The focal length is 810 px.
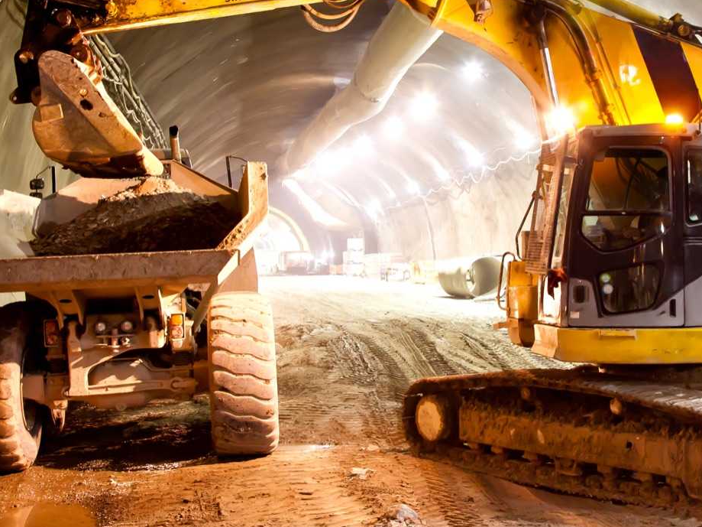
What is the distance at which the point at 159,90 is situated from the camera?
14132 mm

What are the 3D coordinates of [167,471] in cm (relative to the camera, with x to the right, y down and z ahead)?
(-116, 132, 548)

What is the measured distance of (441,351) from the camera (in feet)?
35.9

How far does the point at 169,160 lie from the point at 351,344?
536 centimetres

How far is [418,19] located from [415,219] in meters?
17.4

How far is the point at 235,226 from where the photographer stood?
5505 mm

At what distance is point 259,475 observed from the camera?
5.18 metres

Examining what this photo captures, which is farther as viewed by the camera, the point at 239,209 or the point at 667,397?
the point at 239,209

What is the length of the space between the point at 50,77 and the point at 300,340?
7.54 metres

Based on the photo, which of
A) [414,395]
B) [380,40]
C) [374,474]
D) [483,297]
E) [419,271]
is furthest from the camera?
[419,271]

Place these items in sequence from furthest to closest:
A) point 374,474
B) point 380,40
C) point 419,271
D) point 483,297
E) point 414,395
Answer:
point 419,271
point 483,297
point 380,40
point 414,395
point 374,474

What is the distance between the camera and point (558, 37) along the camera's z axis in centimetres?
563

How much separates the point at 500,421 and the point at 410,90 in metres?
15.4

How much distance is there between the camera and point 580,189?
4848mm

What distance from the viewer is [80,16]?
18.4 feet

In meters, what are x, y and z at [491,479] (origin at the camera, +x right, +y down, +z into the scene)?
(0.91, 1.38, 5.29)

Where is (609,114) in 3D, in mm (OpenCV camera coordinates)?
(1804, -1035, 5458)

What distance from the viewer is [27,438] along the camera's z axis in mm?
5555

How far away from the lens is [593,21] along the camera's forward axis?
5562mm

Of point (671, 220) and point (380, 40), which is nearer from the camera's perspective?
point (671, 220)

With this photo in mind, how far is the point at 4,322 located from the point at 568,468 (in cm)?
369

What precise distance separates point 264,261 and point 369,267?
9.96m
